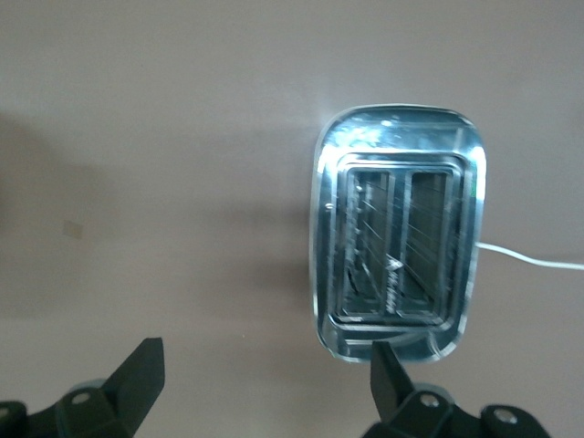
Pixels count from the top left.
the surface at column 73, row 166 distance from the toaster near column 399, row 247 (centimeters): 46.6
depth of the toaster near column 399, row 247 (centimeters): 33.0
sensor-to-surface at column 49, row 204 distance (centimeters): 51.7
